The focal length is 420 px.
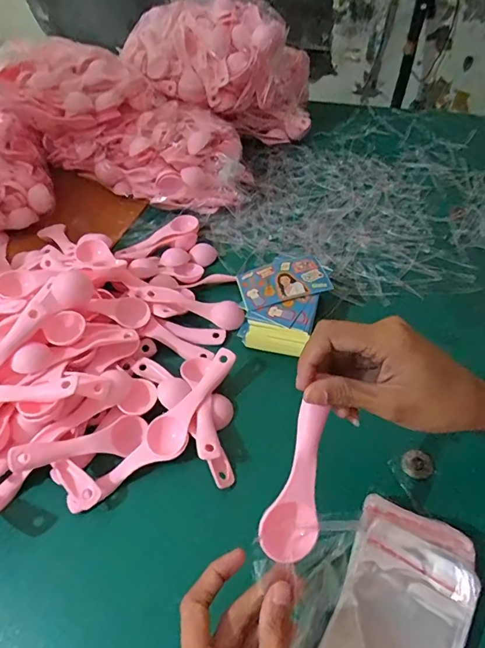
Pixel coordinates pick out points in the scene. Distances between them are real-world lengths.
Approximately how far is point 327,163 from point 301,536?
1.729ft

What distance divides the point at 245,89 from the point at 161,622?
0.631 metres

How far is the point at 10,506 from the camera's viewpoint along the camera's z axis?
14.55 inches

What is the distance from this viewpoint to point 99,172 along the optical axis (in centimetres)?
61.3

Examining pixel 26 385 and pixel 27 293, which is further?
pixel 27 293

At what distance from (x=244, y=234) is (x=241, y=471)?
30.8 cm

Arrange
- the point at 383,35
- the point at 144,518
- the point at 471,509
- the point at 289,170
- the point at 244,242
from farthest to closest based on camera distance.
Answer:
the point at 383,35, the point at 289,170, the point at 244,242, the point at 144,518, the point at 471,509

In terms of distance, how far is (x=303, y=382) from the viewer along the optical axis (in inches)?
10.28

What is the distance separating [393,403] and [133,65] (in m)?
0.633

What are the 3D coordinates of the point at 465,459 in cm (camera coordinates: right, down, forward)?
(18.0, 10.9, 34.2)

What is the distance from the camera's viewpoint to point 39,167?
2.033 ft

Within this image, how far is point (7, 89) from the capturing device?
1.804ft

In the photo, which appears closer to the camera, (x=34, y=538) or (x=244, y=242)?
(x=34, y=538)

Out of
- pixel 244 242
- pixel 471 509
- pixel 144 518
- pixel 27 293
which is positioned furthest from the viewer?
pixel 244 242

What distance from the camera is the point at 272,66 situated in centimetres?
59.2

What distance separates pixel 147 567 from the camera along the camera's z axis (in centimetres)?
35.3

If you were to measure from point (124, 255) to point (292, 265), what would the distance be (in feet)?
0.689

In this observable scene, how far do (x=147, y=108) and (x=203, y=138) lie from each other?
0.316 ft

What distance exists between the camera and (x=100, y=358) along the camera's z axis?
1.348 ft

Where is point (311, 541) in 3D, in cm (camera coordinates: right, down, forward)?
(4.1, 13.0, 25.5)

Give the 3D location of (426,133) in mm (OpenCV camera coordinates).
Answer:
(276, -284, 635)

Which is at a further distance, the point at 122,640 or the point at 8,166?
the point at 8,166

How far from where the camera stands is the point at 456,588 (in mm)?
281
